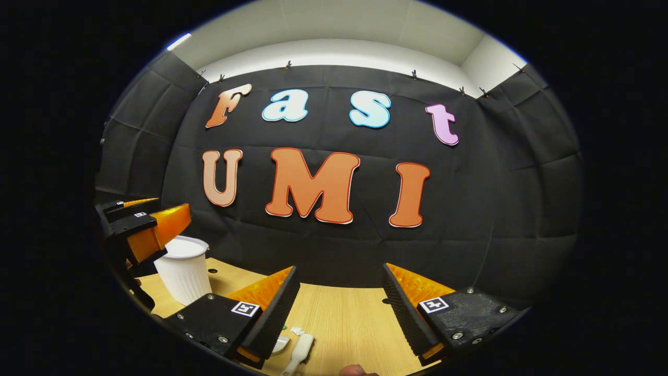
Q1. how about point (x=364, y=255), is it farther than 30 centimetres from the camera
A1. Yep.

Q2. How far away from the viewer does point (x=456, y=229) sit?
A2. 67.8 centimetres.

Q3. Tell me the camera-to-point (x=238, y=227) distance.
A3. 74.4 centimetres.

